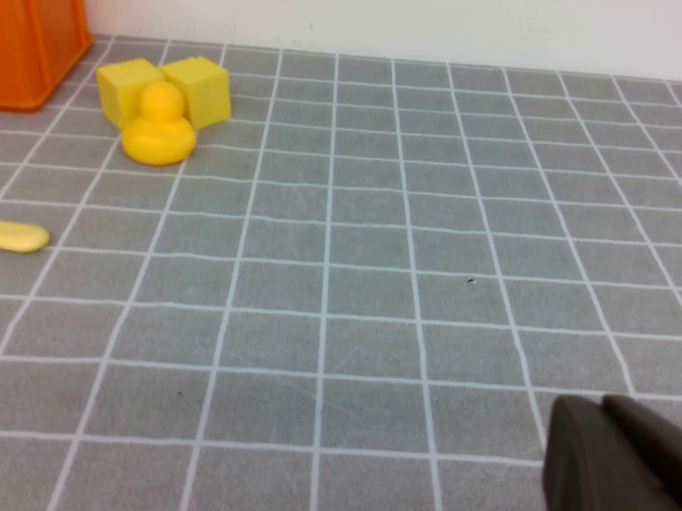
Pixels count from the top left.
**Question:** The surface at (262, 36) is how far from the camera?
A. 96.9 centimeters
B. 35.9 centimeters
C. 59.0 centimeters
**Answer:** C.

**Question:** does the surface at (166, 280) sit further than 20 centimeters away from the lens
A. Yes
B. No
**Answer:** A.

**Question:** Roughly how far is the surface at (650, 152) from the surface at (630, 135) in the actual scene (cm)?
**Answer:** 2.6 centimeters

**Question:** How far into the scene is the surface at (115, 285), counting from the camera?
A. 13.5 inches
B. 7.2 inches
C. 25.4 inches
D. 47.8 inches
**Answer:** A.

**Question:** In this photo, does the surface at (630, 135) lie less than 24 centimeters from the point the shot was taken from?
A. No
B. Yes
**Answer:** A.

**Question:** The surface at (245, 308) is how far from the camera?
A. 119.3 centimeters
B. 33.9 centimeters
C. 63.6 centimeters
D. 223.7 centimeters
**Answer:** B.

